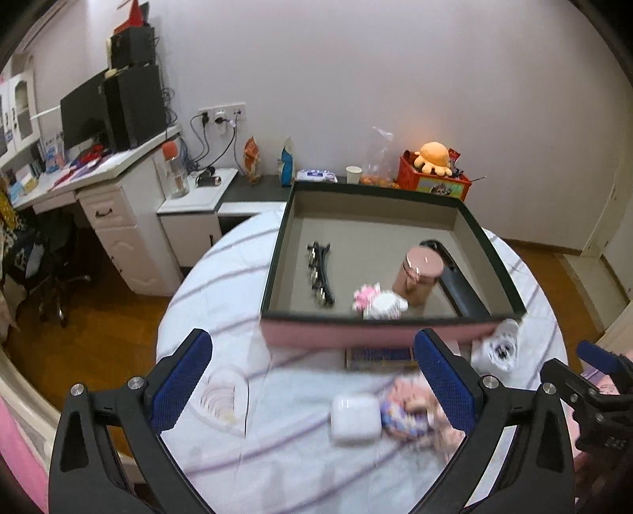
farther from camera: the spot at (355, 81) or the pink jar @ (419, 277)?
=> spot at (355, 81)
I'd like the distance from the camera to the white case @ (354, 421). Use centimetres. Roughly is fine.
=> 16
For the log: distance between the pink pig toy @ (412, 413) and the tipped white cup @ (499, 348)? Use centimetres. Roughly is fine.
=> 12
